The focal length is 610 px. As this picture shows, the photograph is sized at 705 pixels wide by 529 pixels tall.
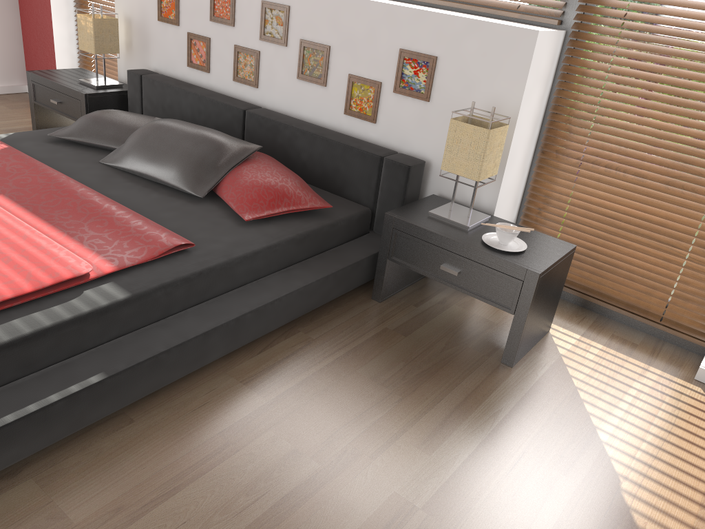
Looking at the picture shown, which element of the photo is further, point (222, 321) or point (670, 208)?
point (670, 208)

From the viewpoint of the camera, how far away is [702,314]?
260 cm

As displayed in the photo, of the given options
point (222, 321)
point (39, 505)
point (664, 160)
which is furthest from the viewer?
point (664, 160)

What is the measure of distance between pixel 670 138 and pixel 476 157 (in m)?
0.81

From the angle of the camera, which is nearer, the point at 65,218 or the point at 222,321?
the point at 222,321

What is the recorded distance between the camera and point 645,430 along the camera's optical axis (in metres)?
2.18

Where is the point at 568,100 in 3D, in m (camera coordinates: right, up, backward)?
(0.96, 0.73, -2.71)

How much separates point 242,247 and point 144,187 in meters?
0.74

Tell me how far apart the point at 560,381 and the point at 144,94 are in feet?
9.67

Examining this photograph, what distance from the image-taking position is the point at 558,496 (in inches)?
72.4

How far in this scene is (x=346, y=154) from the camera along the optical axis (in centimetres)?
295

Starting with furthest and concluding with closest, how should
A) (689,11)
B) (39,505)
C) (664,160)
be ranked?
(664,160) > (689,11) > (39,505)

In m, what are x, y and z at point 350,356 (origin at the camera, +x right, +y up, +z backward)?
(-0.01, -0.35, -2.35)

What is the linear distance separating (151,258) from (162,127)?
1.06 meters

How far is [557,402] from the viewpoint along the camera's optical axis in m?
2.26

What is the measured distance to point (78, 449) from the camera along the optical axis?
1.77 m

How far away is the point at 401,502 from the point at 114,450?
846 millimetres

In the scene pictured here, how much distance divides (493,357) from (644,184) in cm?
99

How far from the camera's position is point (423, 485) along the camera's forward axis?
5.94 ft

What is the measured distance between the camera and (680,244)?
102 inches

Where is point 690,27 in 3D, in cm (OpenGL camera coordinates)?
(129, 90, -233)

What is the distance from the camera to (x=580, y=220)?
2.82 m

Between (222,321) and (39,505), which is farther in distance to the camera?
(222,321)
